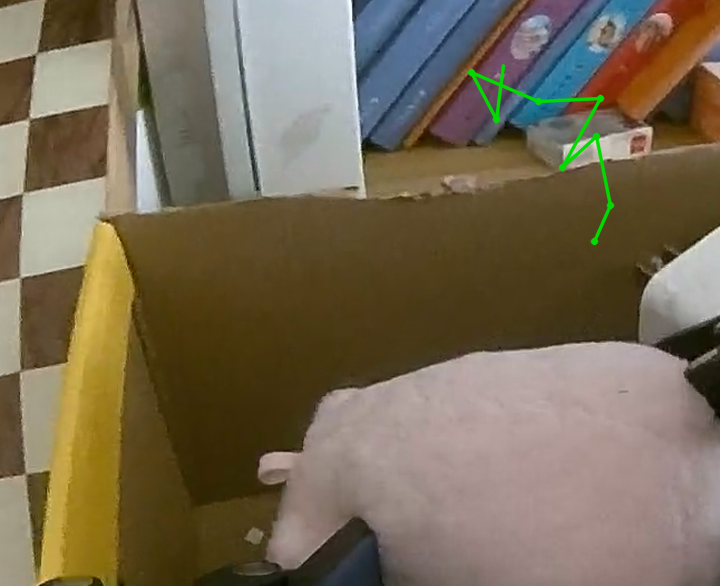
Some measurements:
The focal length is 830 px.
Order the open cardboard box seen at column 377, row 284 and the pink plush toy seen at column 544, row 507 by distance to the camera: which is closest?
pink plush toy
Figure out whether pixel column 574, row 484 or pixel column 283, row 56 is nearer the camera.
pixel column 574, row 484
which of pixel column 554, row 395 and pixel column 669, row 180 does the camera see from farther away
pixel column 669, row 180
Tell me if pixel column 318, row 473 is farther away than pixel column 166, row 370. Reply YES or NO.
NO
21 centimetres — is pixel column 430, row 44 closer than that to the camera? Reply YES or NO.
NO
